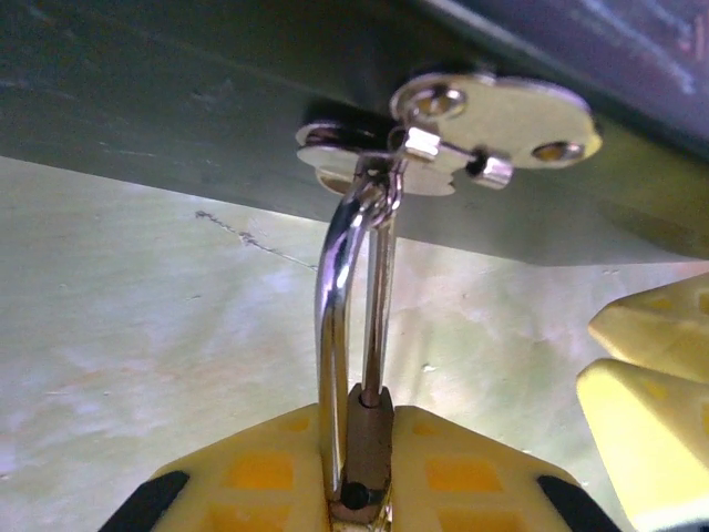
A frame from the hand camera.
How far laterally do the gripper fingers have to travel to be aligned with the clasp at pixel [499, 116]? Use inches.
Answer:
right 0.7
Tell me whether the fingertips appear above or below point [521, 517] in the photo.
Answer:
above
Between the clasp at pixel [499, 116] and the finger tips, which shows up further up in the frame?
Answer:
the clasp at pixel [499, 116]
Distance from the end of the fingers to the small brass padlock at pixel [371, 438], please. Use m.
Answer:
0.017
